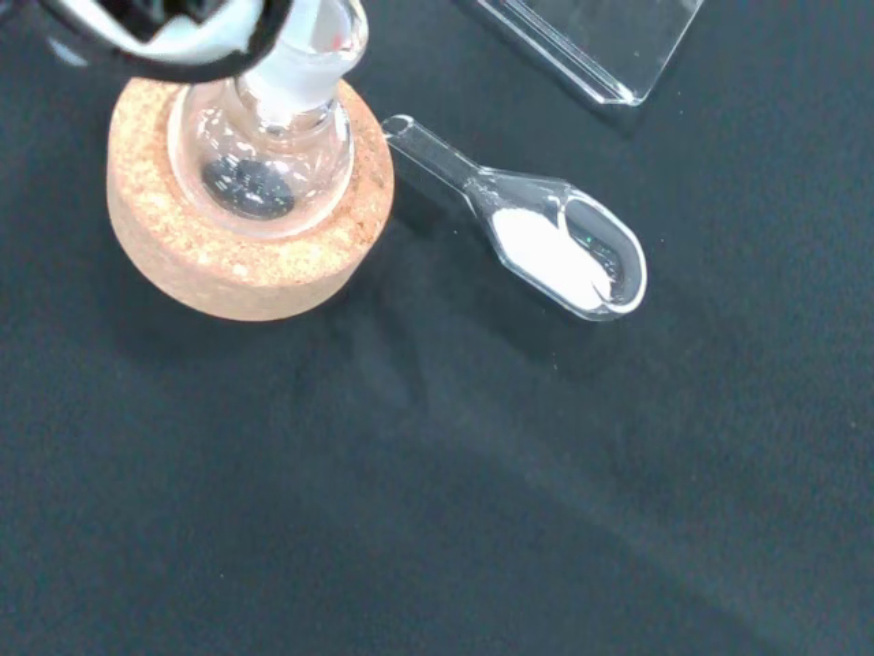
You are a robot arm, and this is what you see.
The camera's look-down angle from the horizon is 60°.
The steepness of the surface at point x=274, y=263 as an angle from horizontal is 1°.
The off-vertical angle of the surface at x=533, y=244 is 58°.
